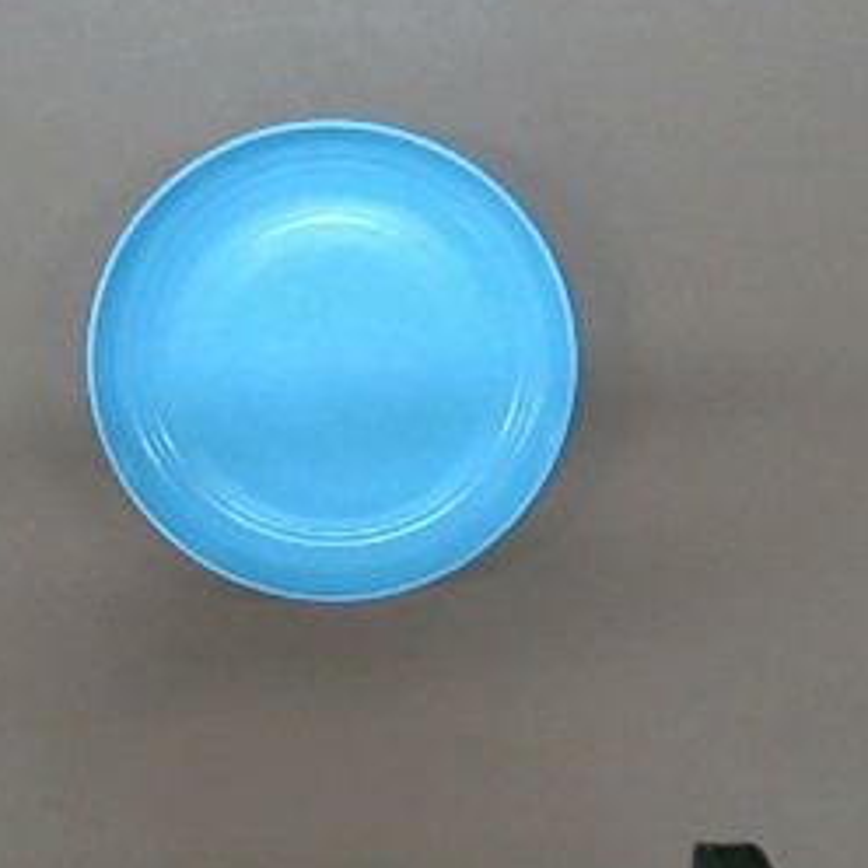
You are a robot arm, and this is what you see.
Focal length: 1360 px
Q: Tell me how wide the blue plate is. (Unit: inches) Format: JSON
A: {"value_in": 7.7}
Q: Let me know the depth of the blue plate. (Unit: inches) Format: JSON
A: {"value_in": 22.3}
